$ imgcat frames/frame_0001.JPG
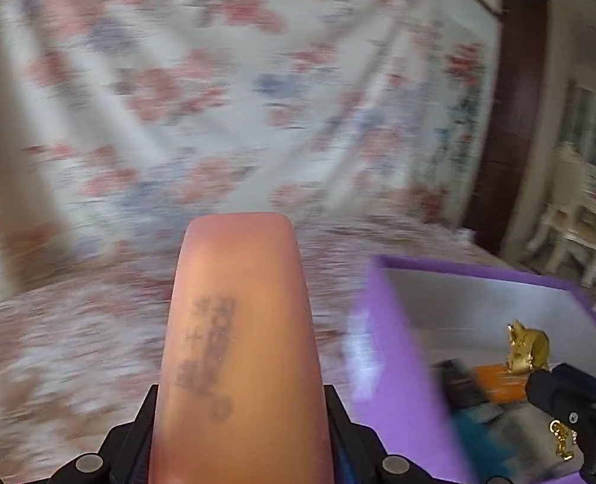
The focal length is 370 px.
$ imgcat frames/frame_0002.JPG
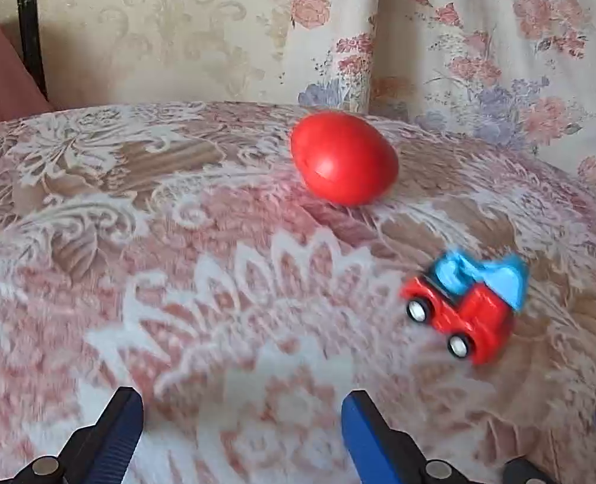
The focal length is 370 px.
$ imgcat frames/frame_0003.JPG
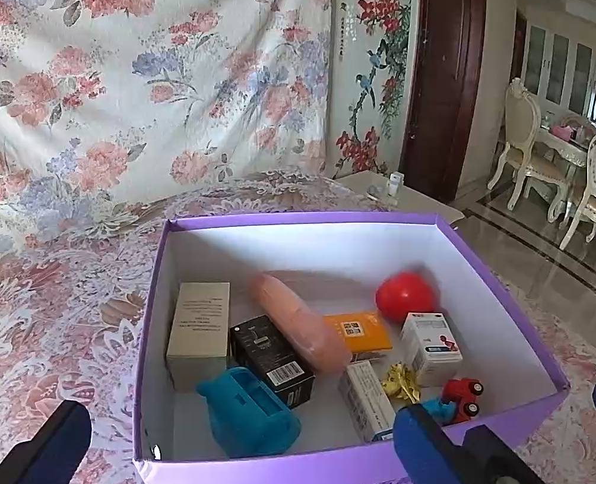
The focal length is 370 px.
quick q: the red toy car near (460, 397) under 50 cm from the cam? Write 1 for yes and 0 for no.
1
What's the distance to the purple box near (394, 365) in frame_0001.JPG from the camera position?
About 24.7 cm from the camera.
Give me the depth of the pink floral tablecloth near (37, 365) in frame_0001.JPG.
Depth: 29.0 cm.
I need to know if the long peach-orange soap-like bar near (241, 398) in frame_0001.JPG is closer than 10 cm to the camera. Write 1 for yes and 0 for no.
1
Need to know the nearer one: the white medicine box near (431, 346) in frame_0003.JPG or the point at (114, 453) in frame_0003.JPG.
The point at (114, 453) in frame_0003.JPG is closest.
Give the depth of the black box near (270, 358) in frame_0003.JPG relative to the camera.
Maybe 29.4 cm.
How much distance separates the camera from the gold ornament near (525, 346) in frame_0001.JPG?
Depth: 15.4 cm.
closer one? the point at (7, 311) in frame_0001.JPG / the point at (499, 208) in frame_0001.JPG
The nearer one is the point at (7, 311) in frame_0001.JPG.
